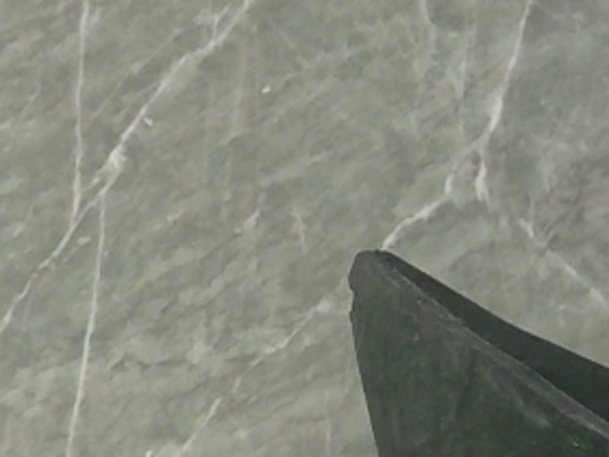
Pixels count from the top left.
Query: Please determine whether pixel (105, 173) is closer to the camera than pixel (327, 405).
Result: No
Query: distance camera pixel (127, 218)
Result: 55.8 cm, roughly.
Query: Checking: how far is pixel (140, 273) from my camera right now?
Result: 54.1 cm or so.
